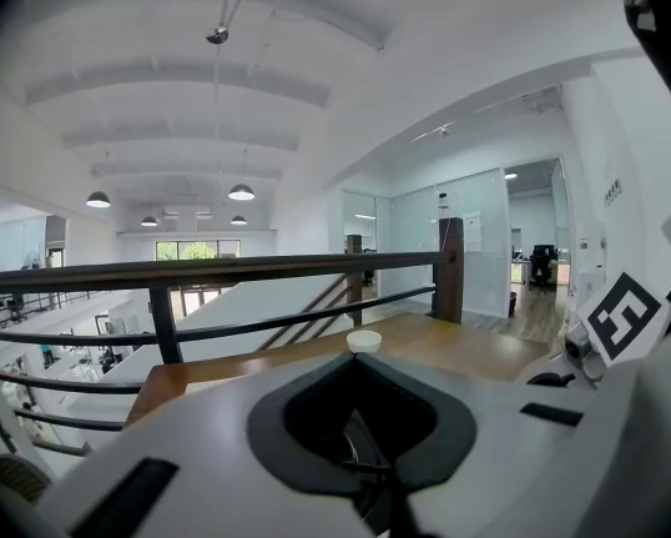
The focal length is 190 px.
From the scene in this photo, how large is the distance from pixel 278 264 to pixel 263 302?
1.576m

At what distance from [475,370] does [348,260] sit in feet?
1.878

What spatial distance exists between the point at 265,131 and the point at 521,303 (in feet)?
20.779

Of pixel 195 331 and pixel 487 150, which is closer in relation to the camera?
pixel 195 331

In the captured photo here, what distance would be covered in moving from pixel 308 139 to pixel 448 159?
271.6 centimetres

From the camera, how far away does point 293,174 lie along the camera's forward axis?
4.126 meters

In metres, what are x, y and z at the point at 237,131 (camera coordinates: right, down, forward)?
(-2.042, -2.751, 3.106)

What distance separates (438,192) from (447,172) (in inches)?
16.11

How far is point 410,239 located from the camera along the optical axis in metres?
3.789

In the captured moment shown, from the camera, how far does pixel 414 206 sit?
142.32 inches

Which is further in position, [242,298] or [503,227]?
[503,227]

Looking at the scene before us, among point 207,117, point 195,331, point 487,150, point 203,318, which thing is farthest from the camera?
point 207,117

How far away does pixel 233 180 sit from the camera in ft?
15.512

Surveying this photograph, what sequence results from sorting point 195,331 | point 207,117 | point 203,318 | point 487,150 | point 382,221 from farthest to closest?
1. point 382,221
2. point 207,117
3. point 487,150
4. point 203,318
5. point 195,331

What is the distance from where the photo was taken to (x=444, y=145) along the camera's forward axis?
272.1cm

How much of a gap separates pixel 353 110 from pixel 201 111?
270.4cm

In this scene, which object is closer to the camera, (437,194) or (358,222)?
(437,194)

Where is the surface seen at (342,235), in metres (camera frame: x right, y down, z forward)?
(0.129, -0.654, 3.606)

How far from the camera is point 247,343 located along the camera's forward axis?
1904 millimetres

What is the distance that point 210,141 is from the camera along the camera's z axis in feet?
10.243

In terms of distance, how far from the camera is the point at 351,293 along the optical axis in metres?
2.549

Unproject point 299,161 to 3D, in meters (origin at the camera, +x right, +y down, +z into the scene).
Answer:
(-0.811, -2.346, 3.777)

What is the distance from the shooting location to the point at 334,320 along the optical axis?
2459mm
